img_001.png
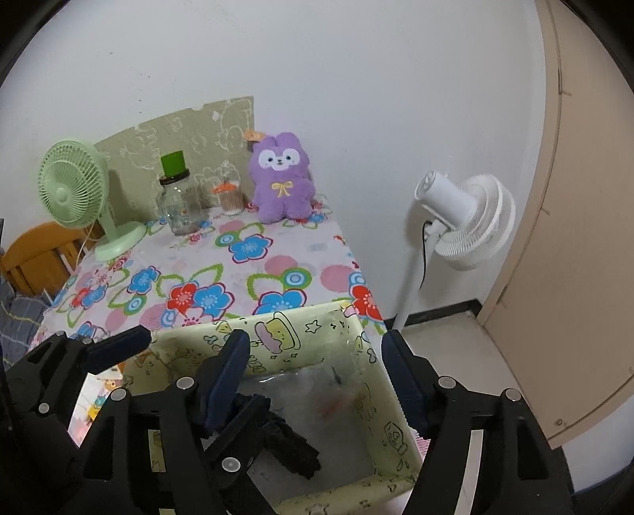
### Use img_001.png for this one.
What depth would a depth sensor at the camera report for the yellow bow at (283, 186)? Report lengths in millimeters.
roughly 483 millimetres

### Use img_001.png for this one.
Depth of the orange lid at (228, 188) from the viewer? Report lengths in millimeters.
roughly 496 millimetres

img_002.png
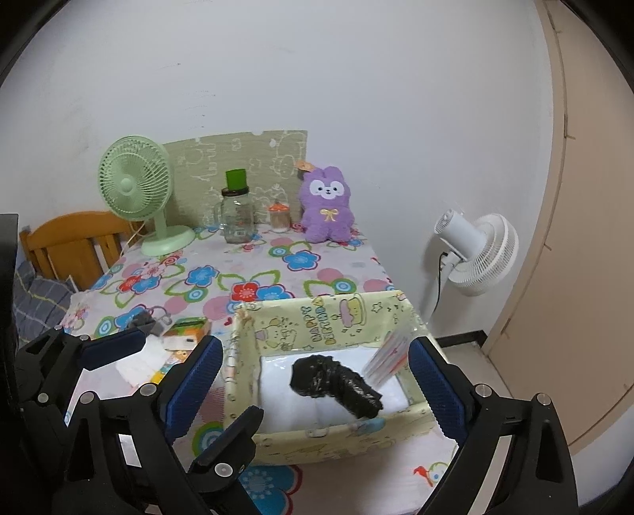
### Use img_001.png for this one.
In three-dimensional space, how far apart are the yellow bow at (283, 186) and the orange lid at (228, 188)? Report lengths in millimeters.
roughly 128 millimetres

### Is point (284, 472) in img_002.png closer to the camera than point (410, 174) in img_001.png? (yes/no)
yes

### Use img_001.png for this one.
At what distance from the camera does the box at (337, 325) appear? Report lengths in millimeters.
roughly 204 millimetres

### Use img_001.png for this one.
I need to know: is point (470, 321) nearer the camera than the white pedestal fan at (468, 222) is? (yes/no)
no

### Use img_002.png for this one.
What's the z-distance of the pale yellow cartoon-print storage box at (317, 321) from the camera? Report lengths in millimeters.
roughly 277 millimetres

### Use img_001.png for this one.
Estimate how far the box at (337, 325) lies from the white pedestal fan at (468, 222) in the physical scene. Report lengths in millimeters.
roughly 519 millimetres

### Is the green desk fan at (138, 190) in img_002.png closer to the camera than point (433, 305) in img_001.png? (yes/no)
yes

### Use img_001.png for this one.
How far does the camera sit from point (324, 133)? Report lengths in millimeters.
roughly 544 millimetres

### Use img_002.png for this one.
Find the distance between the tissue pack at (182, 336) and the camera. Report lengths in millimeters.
roughly 275 millimetres

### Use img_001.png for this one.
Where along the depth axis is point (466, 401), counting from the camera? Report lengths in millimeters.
roughly 61 millimetres

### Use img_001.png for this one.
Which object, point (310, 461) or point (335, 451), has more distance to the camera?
point (335, 451)

